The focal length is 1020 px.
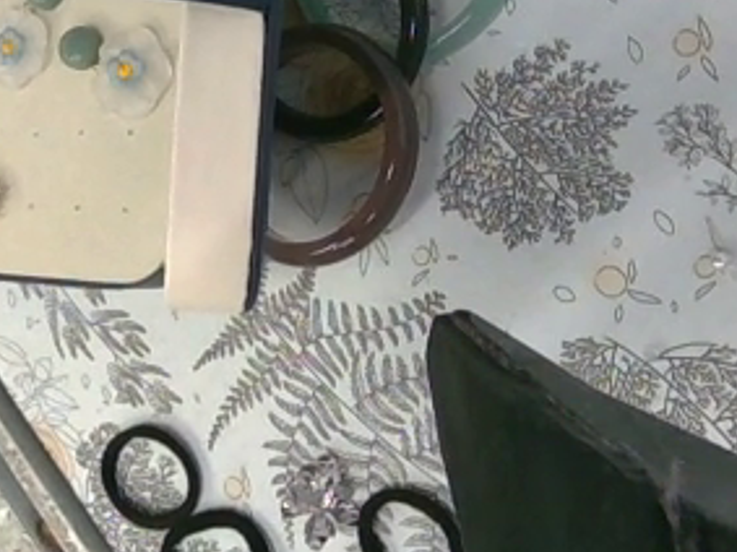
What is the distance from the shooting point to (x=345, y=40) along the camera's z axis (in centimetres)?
30.8

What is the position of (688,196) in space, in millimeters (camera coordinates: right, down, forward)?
(90, -23, 307)

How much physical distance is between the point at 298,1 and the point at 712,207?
14.5cm

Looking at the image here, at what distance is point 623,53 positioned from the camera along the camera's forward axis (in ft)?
1.025

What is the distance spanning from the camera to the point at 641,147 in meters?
0.311

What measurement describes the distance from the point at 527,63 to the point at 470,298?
0.244 ft

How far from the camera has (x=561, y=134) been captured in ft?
1.044

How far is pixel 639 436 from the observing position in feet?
0.334

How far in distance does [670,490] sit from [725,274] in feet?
0.752

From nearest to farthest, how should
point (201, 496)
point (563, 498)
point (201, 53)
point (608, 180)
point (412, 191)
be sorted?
1. point (563, 498)
2. point (201, 53)
3. point (608, 180)
4. point (412, 191)
5. point (201, 496)

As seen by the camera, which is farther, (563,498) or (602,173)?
(602,173)

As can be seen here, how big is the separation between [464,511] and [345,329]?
20.6cm

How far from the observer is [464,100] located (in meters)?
0.328

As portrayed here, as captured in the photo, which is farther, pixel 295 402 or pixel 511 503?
pixel 295 402

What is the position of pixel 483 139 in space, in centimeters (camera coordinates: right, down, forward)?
(3.5, -4.3, 32.6)

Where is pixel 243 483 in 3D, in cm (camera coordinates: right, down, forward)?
(-4.4, 7.1, 35.6)

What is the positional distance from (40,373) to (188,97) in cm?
20.0

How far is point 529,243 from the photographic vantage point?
1.057 ft

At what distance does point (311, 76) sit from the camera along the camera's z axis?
343 mm

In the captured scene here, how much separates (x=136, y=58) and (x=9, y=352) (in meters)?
0.139

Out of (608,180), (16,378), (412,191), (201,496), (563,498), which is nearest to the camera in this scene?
(563,498)

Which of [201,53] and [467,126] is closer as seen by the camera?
[201,53]

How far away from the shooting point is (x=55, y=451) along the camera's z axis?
38.3 cm
